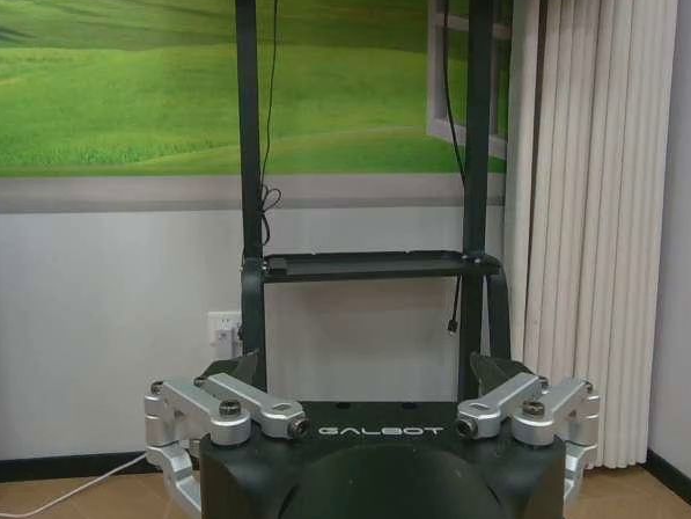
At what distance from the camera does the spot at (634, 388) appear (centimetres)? 112.8 cm.
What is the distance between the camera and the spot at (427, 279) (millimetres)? 1187 mm.
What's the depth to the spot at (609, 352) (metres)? 1.109 m.
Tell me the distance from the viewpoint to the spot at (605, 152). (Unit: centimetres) 103.3 cm.
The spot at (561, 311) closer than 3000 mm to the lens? Yes.
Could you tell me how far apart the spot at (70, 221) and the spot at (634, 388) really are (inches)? 56.9 in.
